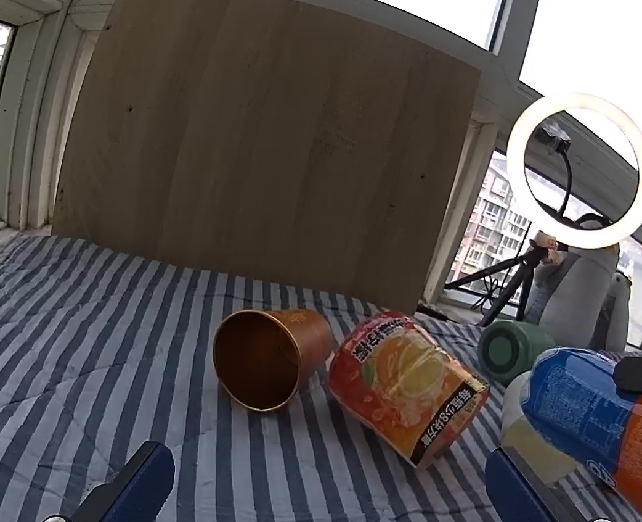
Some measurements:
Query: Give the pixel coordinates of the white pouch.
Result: no white pouch in this image
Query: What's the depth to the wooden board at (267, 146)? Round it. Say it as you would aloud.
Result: nineteen inches
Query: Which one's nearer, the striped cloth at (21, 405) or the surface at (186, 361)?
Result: the striped cloth at (21, 405)
